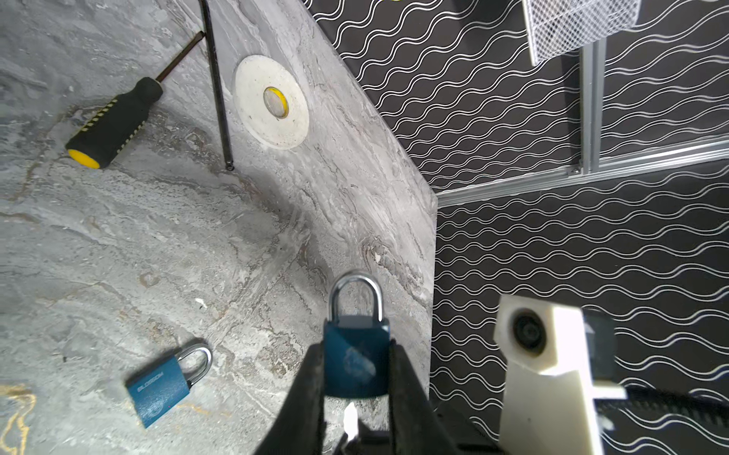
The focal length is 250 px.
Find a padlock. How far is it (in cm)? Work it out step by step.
Pixel: (355, 335)
Opposite edges: (324, 334), (389, 334)
Apparent size = 389 - 324 = 65 px
True size ≈ 2.3 cm
Distance from the camera = focal length * true size / apparent size = 250 * 2.3 / 65 = 8.8 cm
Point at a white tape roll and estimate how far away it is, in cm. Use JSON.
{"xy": [277, 124], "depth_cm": 35.2}
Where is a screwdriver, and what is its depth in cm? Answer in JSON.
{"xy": [110, 130], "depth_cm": 19.9}
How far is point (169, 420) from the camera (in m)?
0.23
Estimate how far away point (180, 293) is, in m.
0.24
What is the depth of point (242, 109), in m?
0.31
